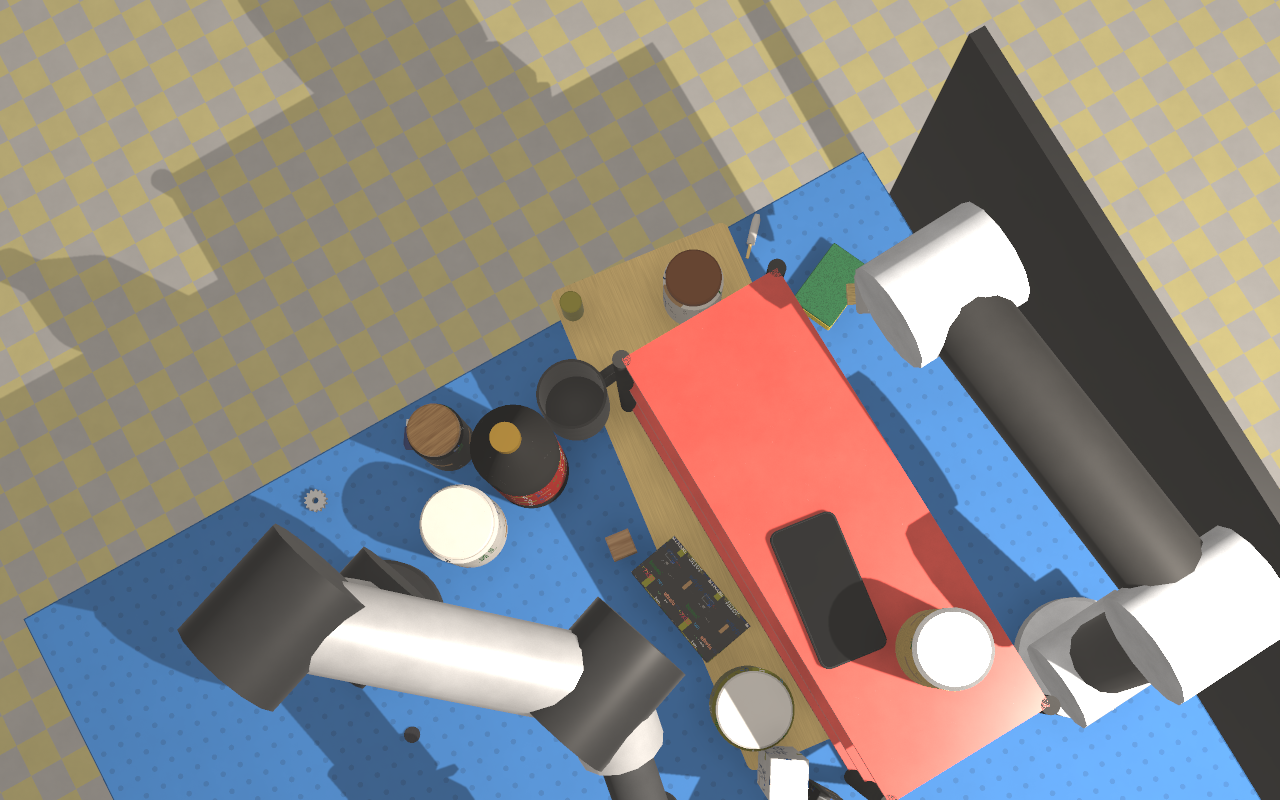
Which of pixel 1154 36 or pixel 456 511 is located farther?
pixel 1154 36

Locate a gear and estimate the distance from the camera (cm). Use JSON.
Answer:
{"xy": [320, 500], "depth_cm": 181.2}

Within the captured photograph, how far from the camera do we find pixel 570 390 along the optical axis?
1832 millimetres

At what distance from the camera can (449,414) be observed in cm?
169.3

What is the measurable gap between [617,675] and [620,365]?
0.35 metres

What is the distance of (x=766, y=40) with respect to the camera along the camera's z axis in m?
2.54

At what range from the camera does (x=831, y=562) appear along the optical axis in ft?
4.90

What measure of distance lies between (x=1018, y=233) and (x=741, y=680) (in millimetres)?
640

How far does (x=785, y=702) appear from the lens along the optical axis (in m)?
1.64

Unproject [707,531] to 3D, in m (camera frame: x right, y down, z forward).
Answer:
(0.078, 0.152, 1.796)

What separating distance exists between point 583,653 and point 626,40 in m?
1.47

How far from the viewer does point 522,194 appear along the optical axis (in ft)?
8.21

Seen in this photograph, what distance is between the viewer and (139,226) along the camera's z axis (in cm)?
250.5

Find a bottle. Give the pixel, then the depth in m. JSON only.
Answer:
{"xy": [519, 456], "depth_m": 1.545}

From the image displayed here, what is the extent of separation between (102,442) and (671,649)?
1.13m

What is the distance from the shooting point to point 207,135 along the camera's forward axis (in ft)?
8.29

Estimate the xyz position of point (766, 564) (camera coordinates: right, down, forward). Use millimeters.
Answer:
(123, 160, 1504)

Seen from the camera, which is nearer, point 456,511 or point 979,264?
point 979,264
